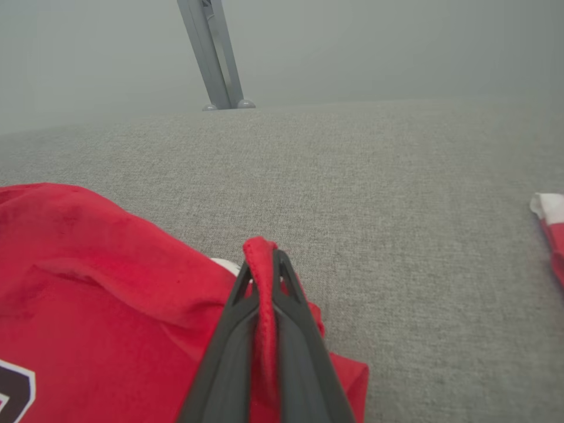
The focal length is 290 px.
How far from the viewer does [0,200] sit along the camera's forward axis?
0.569ft

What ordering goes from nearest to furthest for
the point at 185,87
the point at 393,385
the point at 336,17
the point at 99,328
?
the point at 393,385, the point at 99,328, the point at 336,17, the point at 185,87

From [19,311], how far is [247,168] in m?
0.16

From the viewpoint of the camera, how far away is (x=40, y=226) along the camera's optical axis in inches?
6.24

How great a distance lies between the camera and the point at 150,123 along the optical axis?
32.3cm

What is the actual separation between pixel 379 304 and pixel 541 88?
54.9cm

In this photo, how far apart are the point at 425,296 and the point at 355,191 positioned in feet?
0.25

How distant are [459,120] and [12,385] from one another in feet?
1.08

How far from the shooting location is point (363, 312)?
0.425ft

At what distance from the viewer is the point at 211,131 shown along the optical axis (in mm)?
281

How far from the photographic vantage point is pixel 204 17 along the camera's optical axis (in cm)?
52.0

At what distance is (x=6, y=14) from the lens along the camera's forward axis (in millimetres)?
565

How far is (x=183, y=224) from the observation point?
0.18 m

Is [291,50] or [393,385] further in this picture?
[291,50]

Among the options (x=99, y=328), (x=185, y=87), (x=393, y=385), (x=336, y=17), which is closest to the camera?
(x=393, y=385)

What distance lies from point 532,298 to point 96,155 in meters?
0.33

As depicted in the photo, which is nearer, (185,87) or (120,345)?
(120,345)

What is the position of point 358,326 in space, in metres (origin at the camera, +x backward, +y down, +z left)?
(-0.125, 0.050, -0.033)

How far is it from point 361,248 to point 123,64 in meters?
0.66

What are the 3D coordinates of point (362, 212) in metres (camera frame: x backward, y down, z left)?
(-0.173, 0.001, -0.046)

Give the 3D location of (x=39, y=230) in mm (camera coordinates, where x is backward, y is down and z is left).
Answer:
(-159, 11, 143)

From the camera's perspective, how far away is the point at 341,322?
0.418 feet

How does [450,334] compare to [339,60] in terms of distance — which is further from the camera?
[339,60]
